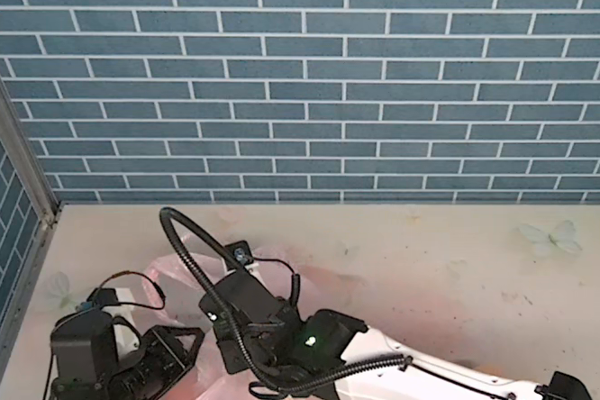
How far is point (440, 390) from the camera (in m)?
0.572
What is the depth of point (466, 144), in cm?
116.7
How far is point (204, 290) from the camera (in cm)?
62.7
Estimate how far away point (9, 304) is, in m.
1.148
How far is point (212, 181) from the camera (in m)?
1.232
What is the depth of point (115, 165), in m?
1.205
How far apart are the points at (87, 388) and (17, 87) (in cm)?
63.7
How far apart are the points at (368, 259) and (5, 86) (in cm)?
65.7
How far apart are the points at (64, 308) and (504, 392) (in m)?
0.791
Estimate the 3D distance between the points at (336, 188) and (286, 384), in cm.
69.1
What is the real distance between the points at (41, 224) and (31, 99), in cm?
26.3
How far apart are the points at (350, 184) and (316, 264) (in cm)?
18.9
